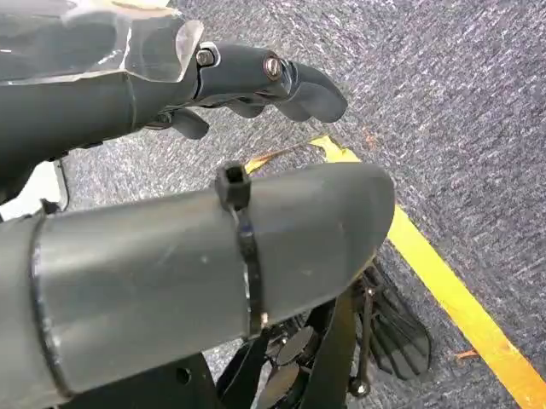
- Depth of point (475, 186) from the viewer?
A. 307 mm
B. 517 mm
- B
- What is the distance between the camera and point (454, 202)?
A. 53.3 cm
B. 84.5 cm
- A
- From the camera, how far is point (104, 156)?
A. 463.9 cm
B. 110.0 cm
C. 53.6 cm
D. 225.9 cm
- B
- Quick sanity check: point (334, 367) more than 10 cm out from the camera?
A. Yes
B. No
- A
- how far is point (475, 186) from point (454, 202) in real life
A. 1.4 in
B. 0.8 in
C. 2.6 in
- A
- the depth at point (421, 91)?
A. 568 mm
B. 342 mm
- A
